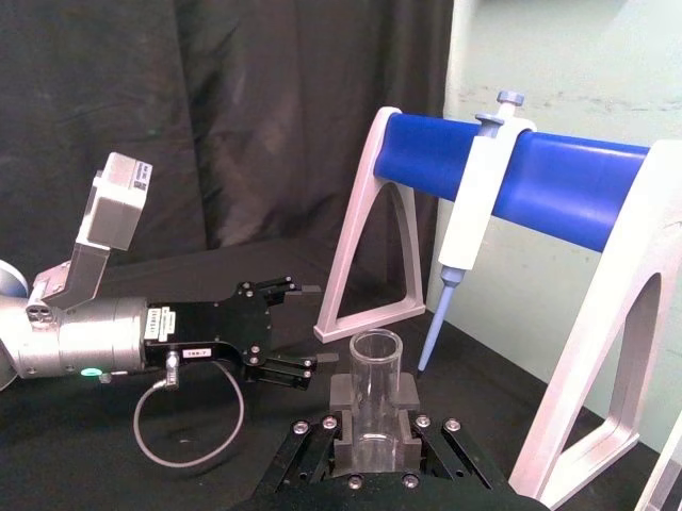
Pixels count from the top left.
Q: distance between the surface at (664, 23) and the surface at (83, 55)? ~779 millimetres.
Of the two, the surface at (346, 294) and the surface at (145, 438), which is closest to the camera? The surface at (145, 438).
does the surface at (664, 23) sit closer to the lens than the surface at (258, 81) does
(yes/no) Yes.
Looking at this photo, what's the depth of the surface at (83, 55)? ~568 millimetres.
